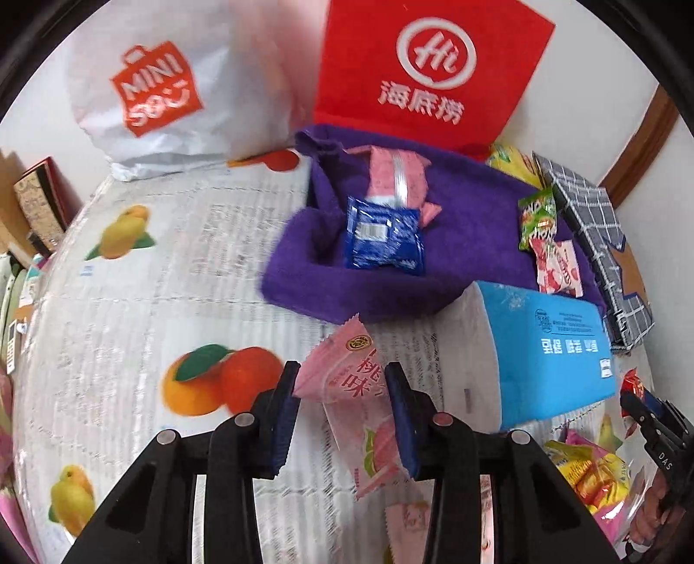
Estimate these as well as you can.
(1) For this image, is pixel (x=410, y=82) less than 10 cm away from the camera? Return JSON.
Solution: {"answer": false}
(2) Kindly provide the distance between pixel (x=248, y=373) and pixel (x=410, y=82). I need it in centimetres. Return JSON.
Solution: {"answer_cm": 30}
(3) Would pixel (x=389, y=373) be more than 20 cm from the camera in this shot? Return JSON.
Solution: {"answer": false}
